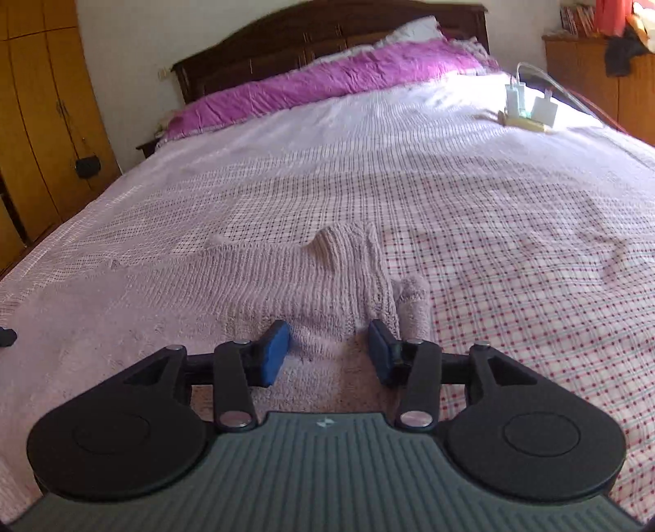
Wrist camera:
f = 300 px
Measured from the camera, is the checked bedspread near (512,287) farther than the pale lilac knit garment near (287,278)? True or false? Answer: False.
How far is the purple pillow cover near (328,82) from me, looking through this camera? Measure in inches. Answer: 49.6 in.
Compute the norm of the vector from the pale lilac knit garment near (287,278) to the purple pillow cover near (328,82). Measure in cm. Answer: 133.5 cm.
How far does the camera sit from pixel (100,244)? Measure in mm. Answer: 398 mm.
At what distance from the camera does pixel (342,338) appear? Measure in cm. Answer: 16.1 cm.
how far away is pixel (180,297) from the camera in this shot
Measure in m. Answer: 0.228 m.
